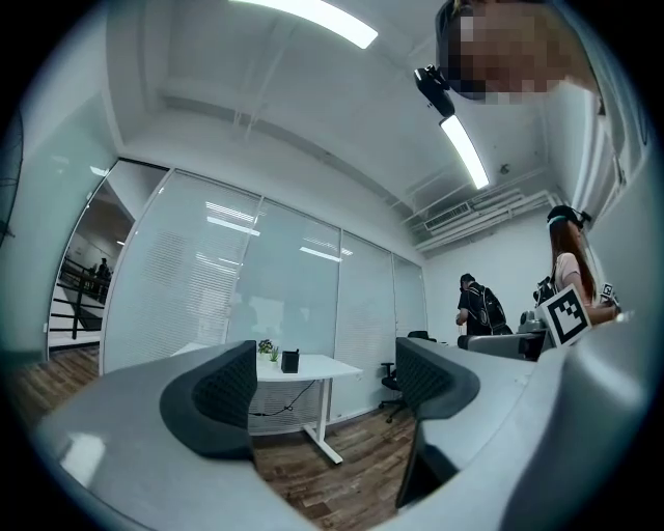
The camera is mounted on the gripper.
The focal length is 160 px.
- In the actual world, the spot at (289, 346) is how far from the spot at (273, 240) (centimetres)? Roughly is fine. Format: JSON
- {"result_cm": 106}
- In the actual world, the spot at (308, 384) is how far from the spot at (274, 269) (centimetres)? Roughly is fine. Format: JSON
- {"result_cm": 121}
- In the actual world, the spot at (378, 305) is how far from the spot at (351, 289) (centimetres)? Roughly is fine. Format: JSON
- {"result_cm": 52}
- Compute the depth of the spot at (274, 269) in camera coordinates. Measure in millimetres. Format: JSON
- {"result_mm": 1464}
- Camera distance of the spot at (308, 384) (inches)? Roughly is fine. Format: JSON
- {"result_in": 53}
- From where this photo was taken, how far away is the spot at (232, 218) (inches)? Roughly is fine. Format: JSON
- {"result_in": 53}
